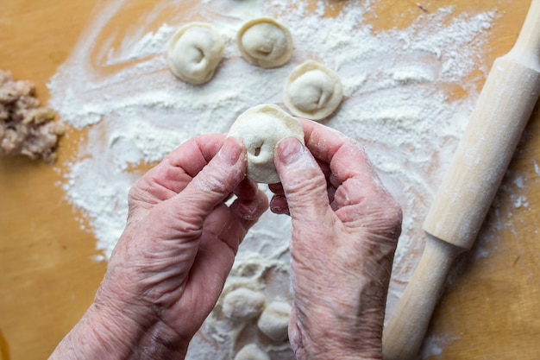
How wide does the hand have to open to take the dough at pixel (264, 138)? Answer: 4.6 cm
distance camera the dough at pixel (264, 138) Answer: 47.8 cm
